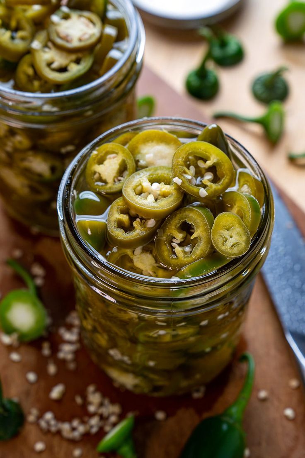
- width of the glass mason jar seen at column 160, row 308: 7.7 centimeters
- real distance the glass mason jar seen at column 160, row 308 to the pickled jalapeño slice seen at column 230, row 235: 4.1 centimeters
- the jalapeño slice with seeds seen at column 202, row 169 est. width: 2.6 centimeters
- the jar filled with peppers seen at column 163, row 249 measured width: 8.5 centimeters
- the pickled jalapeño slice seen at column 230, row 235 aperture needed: 1.8 centimeters
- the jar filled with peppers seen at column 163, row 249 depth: 35.1 centimeters
